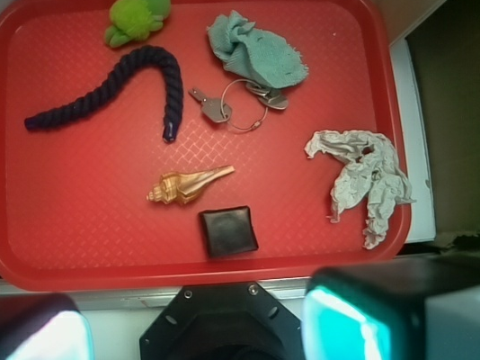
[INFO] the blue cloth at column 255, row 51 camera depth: 12 inches.
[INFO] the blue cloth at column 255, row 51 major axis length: 4 inches.
